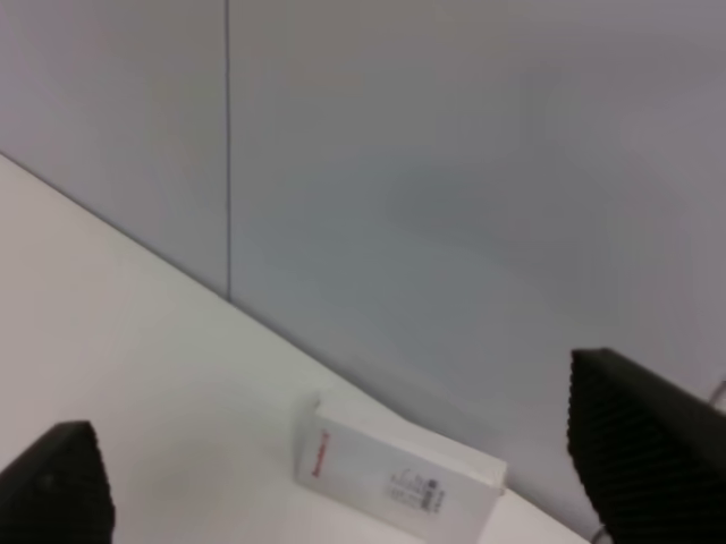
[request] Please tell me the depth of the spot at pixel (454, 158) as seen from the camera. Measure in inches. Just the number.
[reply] 17.0
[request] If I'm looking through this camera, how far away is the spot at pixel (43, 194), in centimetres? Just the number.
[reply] 77.9
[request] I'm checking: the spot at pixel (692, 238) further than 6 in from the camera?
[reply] yes
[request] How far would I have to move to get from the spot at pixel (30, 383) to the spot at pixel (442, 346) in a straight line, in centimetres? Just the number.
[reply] 35.0
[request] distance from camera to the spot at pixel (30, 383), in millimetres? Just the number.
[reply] 585
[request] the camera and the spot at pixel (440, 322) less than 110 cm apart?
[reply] yes
